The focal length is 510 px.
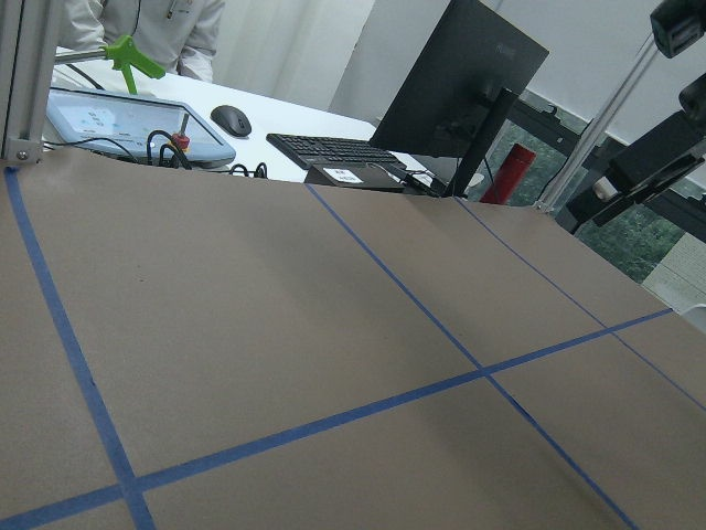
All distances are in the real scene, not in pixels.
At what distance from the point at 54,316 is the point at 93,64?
87.1cm

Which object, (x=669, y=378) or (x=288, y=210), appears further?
(x=669, y=378)

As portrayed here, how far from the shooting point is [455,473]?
429 mm

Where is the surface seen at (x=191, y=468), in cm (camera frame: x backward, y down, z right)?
(-32.8, 12.9, -10.3)

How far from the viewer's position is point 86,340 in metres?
0.373

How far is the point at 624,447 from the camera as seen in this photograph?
0.579 meters

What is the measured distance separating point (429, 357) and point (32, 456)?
0.374 m

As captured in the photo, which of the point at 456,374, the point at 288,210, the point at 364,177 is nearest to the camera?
the point at 456,374

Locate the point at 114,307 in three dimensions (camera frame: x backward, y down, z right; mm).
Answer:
(-412, 32, -192)

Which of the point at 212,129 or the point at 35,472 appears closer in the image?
the point at 35,472

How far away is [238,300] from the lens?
0.488 m

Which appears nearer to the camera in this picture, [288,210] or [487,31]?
[288,210]

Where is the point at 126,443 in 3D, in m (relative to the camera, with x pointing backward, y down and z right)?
(-0.322, 0.111, -0.143)

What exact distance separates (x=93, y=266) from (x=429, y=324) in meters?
0.364

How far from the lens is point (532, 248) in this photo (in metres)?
1.034

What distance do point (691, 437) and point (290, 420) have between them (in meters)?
0.576

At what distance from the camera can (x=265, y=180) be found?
73.6 centimetres

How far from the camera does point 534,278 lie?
2.947ft

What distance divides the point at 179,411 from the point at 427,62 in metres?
0.794

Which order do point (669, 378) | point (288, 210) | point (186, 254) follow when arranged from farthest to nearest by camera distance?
point (669, 378) > point (288, 210) > point (186, 254)

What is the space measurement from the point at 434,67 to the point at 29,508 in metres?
0.919

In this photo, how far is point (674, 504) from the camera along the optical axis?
0.533m

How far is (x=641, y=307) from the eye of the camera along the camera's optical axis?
104.1cm
